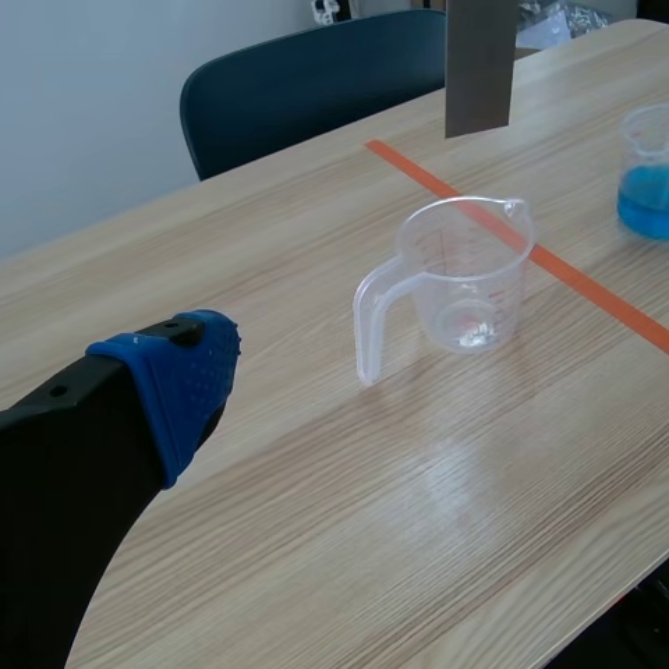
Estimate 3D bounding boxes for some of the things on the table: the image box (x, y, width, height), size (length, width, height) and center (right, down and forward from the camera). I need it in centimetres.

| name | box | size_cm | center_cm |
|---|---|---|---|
| clear plastic measuring cup | [354, 197, 181, 188] | [13.6, 9.4, 8.9] | [8.2, -2.1, 38.1] |

